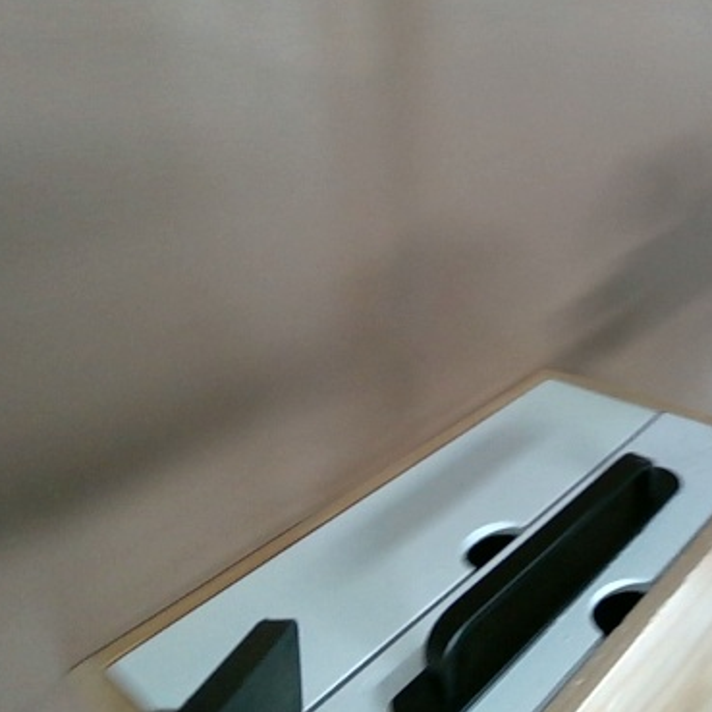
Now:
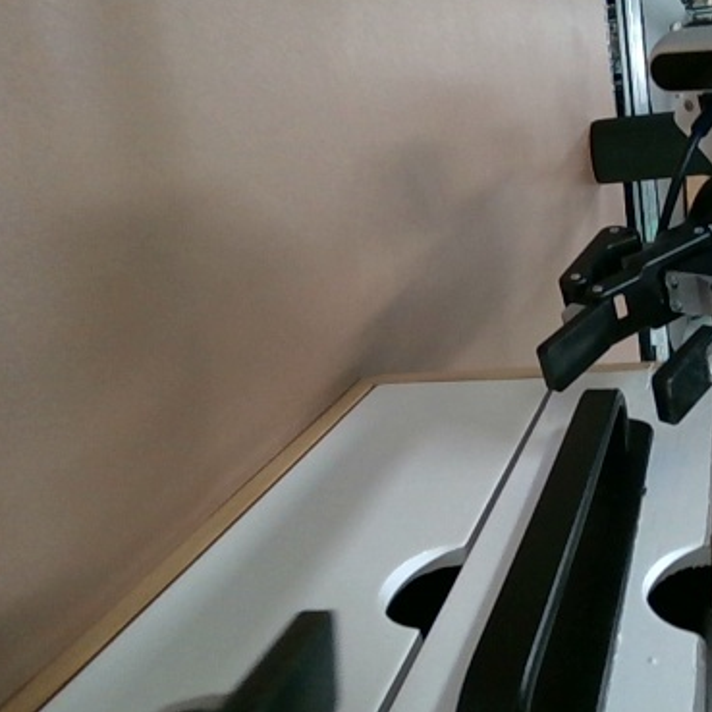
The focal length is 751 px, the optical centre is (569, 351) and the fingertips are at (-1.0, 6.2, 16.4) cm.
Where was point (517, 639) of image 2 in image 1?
[474, 603]
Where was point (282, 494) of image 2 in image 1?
[445, 454]
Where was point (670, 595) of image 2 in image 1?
[610, 605]
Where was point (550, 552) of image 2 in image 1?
[533, 552]
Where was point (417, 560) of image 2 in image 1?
[493, 526]
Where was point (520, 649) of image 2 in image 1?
[471, 609]
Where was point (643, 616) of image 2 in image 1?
[582, 612]
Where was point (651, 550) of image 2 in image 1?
[617, 573]
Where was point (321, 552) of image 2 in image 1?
[439, 508]
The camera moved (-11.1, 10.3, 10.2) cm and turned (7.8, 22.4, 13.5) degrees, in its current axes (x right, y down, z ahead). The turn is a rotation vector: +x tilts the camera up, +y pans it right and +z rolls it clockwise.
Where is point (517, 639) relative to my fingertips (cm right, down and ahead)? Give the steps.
Match in image 1: (474, 603)
Lens distortion: small
Without the rotation = (474, 603) rotated by (-7.8, -22.4, -13.5) degrees = (220, 822)
Disparity in x = 220 − 517 = -297 px
Pixels from centre = 220 − 569 = -349 px
Depth = (focal length × move right − pixels from centre × move ahead) ÷ disparity = (751 × (-11.1) − (-349) × 10.2) ÷ (-297) = (-8336.1 − (-3559.8)) ÷ (-297) = -4776.3 ÷ (-297) = 16.1 cm
Right of the camera = (x − centre x) × depth ÷ focal length = (517 − 569) × 16.1 ÷ 751 = -1.1 cm
Down from the camera = (y − centre y) × depth ÷ focal length = (639 − 351) × 16.1 ÷ 751 = 6.2 cm
From the fingertips = (right, down, depth) − fingertips = (-1.1, 6.2, 16.1) − (-1.0, 6.2, 16.4) = (-0.1, 0.0, -0.3) cm
Between the fingers? yes
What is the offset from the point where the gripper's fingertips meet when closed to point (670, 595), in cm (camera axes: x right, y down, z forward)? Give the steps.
Match in image 1: (610, 605)
Lens distortion: small
Without the rotation = (610, 605) rotated by (-7.8, -22.4, -13.5) degrees = (382, 757)
Disparity in x = 382 − 670 = -288 px
Pixels from centre = 382 − 569 = -187 px
Depth = (focal length × move right − pixels from centre × move ahead) ÷ disparity = (751 × (-11.1) − (-187) × 10.2) ÷ (-288) = (-8336.1 − (-1907.4)) ÷ (-288) = -6428.7 ÷ (-288) = 22.3 cm
Right of the camera = (x − centre x) × depth ÷ focal length = (670 − 569) × 22.3 ÷ 751 = 3.0 cm
Down from the camera = (y − centre y) × depth ÷ focal length = (595 − 351) × 22.3 ÷ 751 = 7.2 cm
From the fingertips = (right, down, depth) − fingertips = (3.0, 7.2, 22.3) − (-1.0, 6.2, 16.4) = (4.0, 1.0, 5.9) cm
Between the fingers? no
